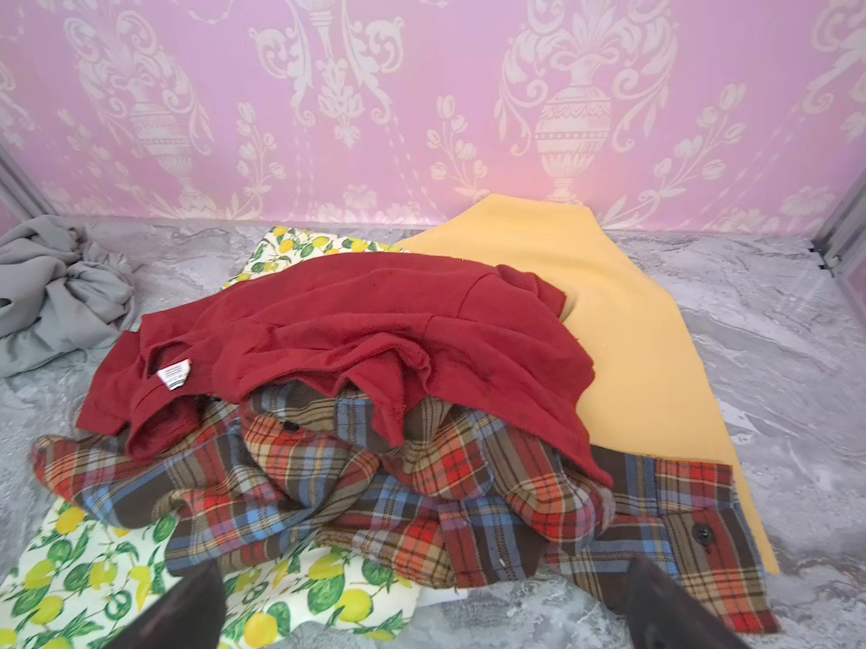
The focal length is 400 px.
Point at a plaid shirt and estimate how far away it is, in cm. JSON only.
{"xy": [471, 505], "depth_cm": 27.0}
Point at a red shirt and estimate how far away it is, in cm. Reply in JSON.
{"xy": [414, 325], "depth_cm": 30.1}
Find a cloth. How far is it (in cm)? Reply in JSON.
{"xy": [35, 301], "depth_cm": 43.9}
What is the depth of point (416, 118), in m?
0.488
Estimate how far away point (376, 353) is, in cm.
28.8
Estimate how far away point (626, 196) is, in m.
0.510
